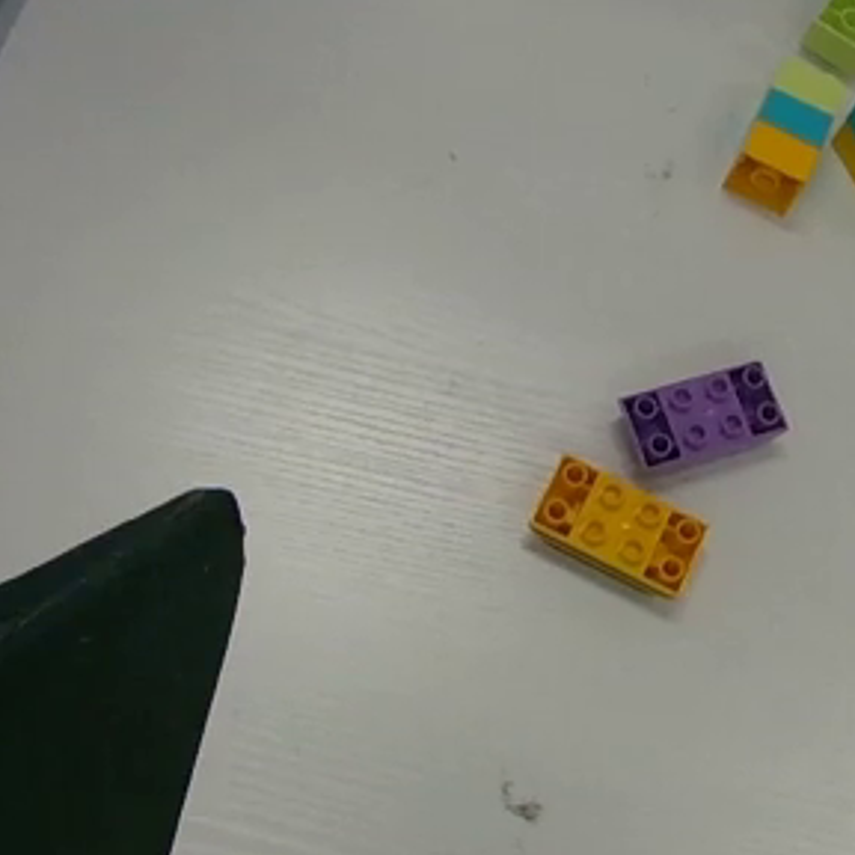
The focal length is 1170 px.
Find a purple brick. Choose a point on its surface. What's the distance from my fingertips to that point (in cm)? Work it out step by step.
Where the fingertips would meet: at (554, 514), depth ~ 14.9 cm
Purple brick: at (711, 417), depth ~ 45.9 cm
Ahead = object depth - fingertip depth = 45.9 - 14.9 = 31.0 cm
Right of the fingertips ~ 5.0 cm
Down from the fingertips ~ -0.3 cm
Distance = sqrt(ahead**2 + right**2 + down**2) = sqrt(31.0**2 + 5.0**2 + (-0.3)**2) = 31.4 cm
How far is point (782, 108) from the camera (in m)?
0.507
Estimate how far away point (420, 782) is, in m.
0.410
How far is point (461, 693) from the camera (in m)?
0.424
